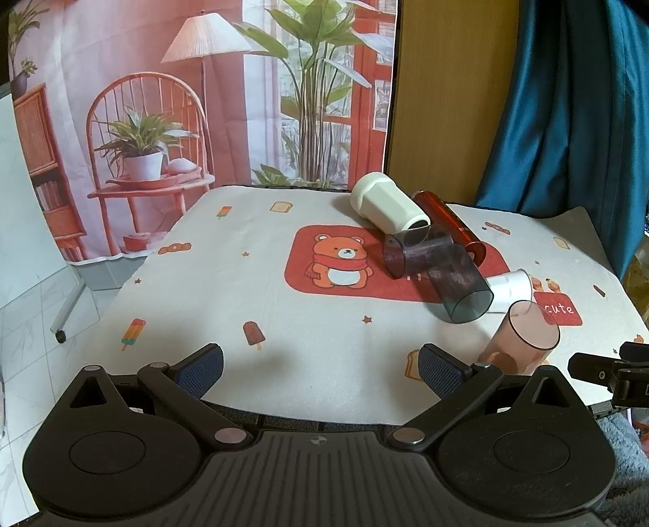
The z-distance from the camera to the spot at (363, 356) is 33 centimeters.
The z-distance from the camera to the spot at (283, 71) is 64 centimeters.
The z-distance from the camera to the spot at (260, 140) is 76 centimeters.
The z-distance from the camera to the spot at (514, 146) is 52 centimeters.
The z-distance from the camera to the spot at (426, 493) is 4 centimeters.
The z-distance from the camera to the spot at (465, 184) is 68 centimeters.
